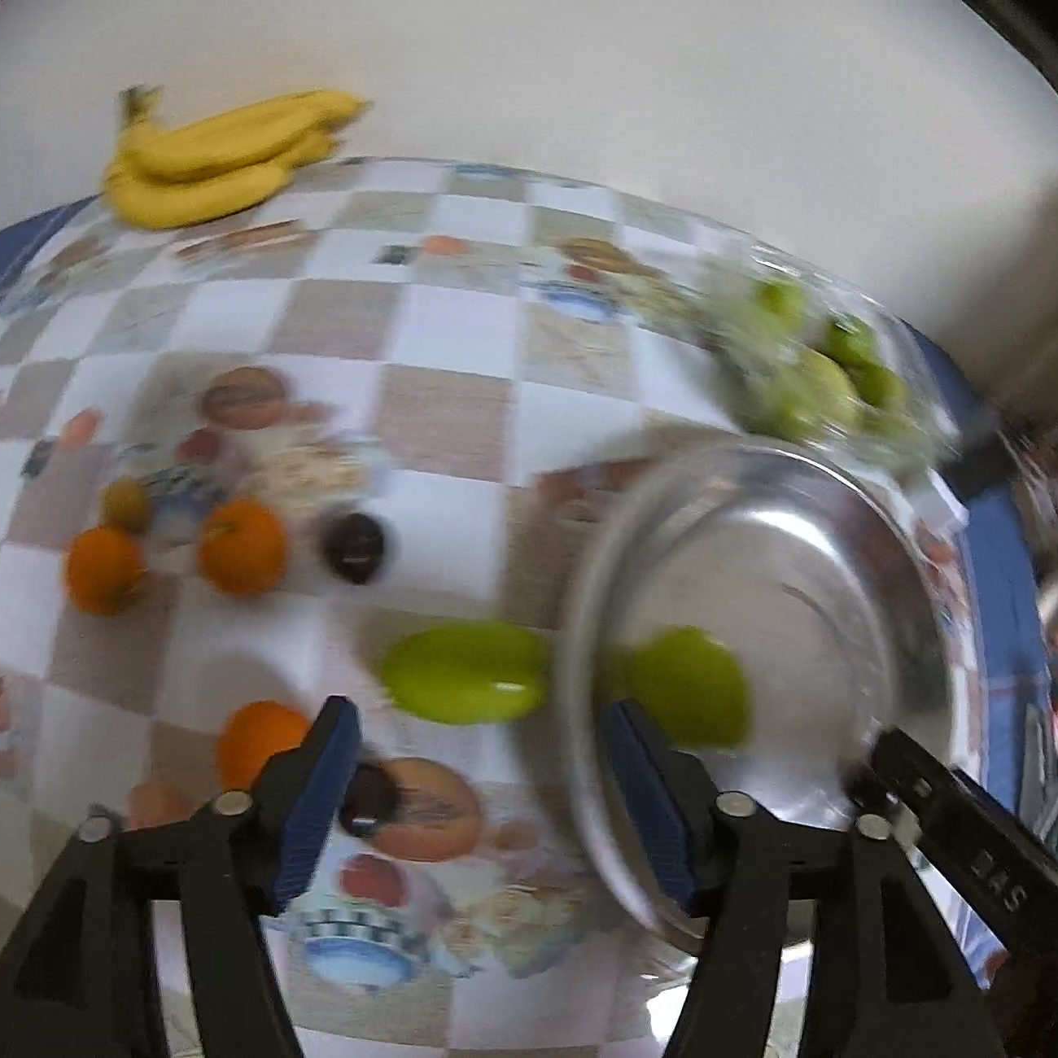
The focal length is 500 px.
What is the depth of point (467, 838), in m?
0.169
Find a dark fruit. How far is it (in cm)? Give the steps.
Location: (354, 541)
Opposite edges: (335, 572), (374, 520)
Size in the image = √((374 - 335)² + (572 - 520)²) = 65 px
Actual size ≈ 2.4 cm
Depth = focal length · actual size / size in the image = 500 · 2.4 / 65 = 18.5 cm
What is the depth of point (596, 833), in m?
0.144
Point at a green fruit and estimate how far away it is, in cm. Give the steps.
Location: (458, 670)
Opposite edges: (378, 672), (545, 672)
Size in the image = 545 - 378 = 167 px
Actual size ≈ 5.6 cm
Depth = focal length · actual size / size in the image = 500 · 5.6 / 167 = 16.8 cm
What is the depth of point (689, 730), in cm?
16.4
